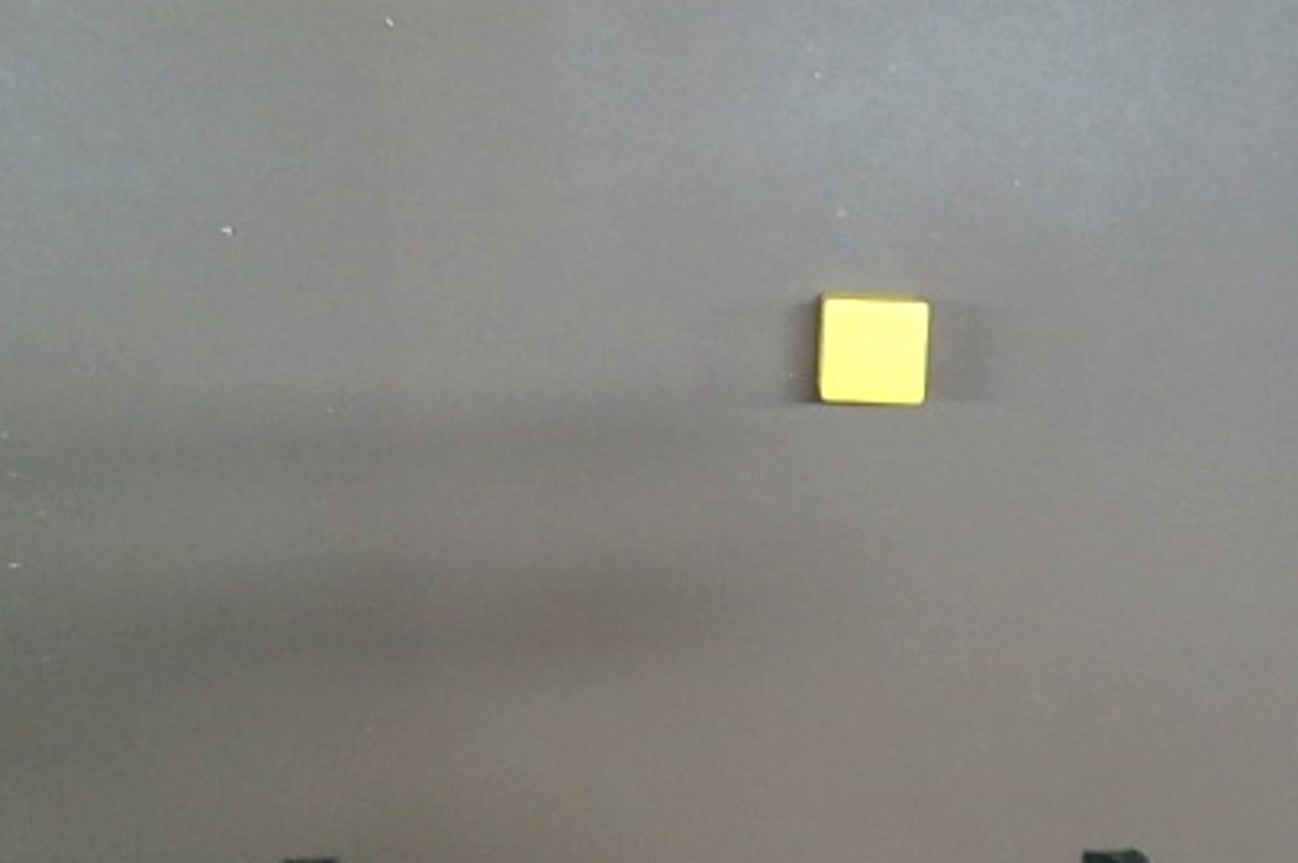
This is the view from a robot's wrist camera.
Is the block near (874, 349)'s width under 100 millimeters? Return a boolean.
True
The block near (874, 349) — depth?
About 61.7 centimeters from the camera.
